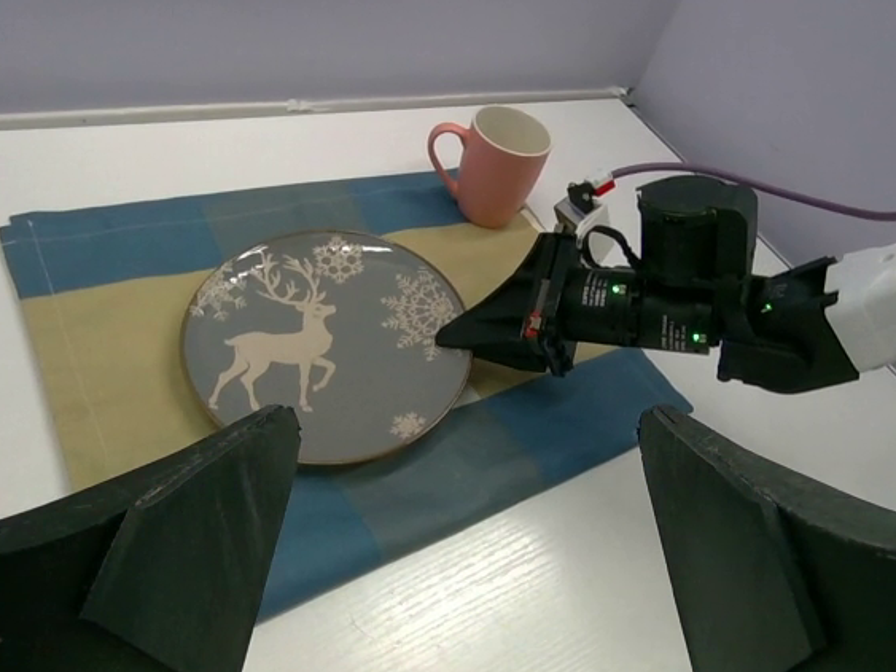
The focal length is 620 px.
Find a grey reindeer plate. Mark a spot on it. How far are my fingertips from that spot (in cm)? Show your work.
Where the fingertips would meet: at (468, 411), depth ≈ 14.9 cm
Grey reindeer plate: at (320, 322), depth ≈ 48.7 cm
Ahead = object depth - fingertip depth = 48.7 - 14.9 = 33.8 cm
Right of the fingertips ≈ -12.9 cm
Down from the fingertips ≈ -3.3 cm
Total distance = √(ahead² + right² + down²) = √(33.8² + (-12.9)² + (-3.3)²) = 36.3 cm
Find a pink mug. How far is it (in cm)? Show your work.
Pixel: (508, 144)
Opposite edges: (449, 188), (546, 130)
Apparent size = √((546 - 449)² + (188 - 130)²) = 113 px
Real size ≈ 11.3 cm
Depth = focal length · real size / apparent size = 620 · 11.3 / 113 = 62.0 cm
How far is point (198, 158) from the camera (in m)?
0.586
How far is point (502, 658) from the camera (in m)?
0.394
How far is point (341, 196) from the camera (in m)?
0.611
